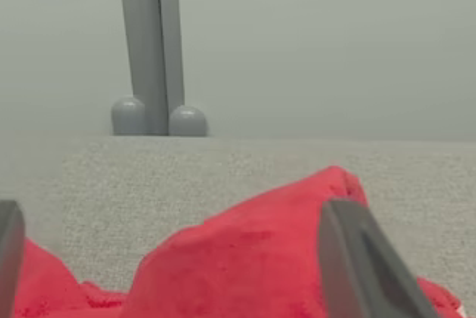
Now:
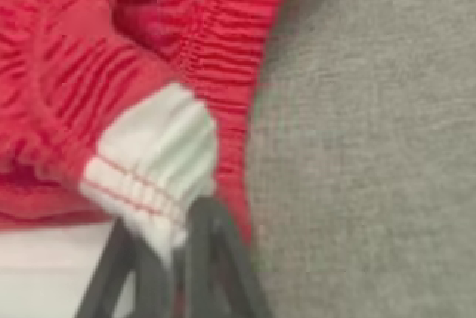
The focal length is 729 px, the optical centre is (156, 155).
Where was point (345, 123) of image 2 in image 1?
out of view
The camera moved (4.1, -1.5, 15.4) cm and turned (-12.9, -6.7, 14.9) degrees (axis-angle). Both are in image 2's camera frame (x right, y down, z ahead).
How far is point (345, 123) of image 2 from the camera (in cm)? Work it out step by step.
In image 1: out of view, so can't triangulate
Depth by eye ≈ 14.3 cm
